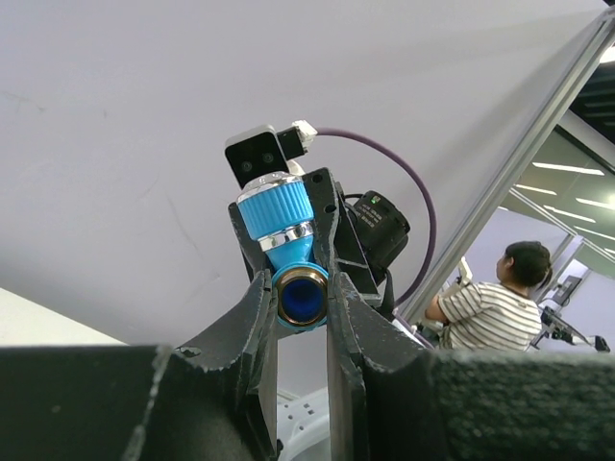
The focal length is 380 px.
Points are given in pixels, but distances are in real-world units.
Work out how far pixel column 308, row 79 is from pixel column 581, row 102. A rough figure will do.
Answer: 393 centimeters.
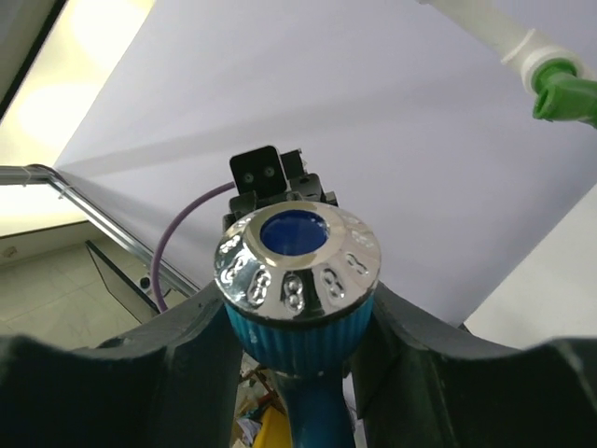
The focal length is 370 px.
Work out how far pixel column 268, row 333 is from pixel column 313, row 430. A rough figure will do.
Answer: 4 centimeters.
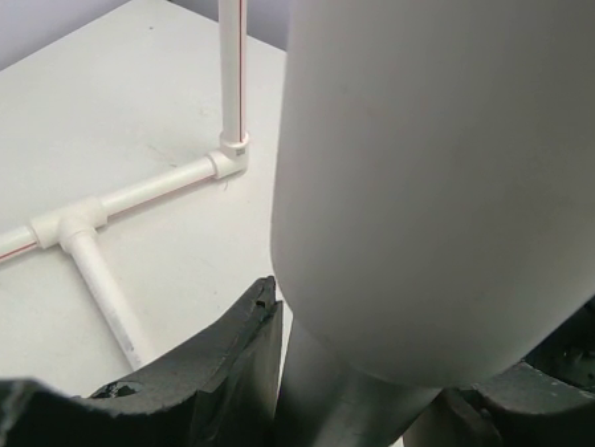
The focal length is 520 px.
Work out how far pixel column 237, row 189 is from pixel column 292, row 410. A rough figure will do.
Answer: 51 centimeters.
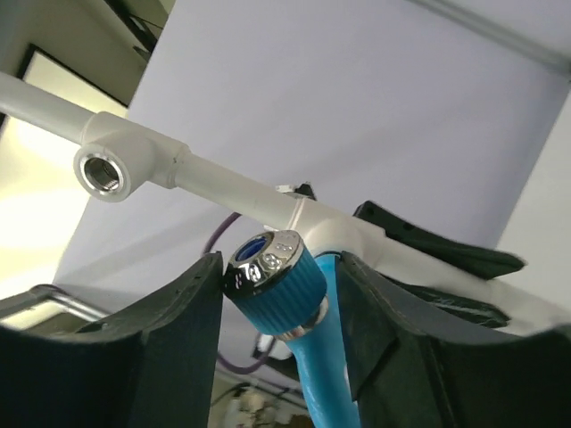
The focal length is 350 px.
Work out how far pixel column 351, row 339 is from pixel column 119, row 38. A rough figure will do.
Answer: 255 centimeters.
